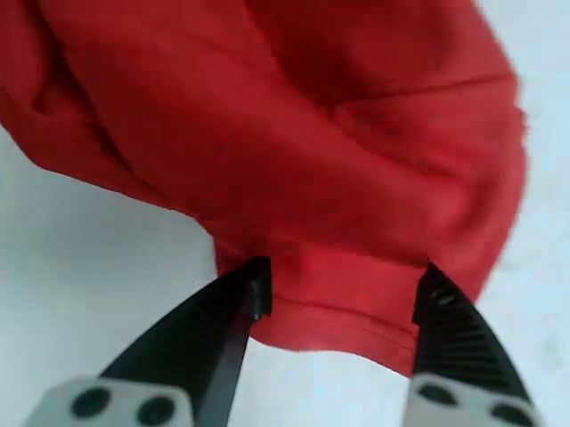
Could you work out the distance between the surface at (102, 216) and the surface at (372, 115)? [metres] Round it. 0.10 m
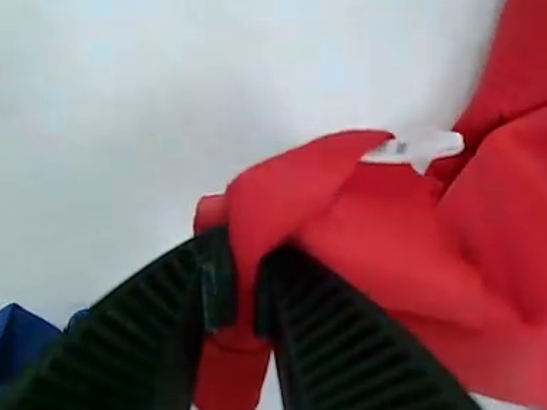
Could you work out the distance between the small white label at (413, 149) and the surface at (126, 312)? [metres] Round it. 0.11 m
